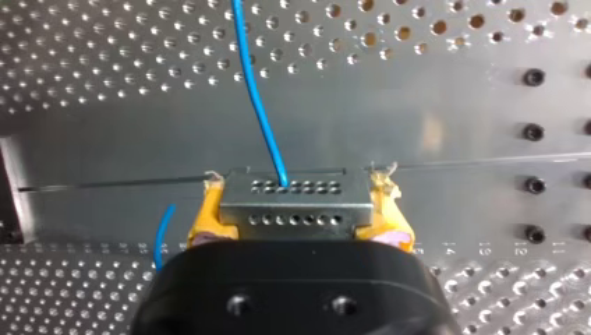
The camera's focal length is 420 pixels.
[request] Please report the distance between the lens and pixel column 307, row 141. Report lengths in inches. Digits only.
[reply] 11
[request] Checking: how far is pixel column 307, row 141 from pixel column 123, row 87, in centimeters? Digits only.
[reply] 15
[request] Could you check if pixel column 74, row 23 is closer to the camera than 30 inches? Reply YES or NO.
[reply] YES
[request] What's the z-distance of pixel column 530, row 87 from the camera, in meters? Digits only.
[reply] 0.24
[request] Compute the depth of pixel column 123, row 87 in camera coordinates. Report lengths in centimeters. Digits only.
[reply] 33
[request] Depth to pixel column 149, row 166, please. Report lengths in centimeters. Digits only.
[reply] 33
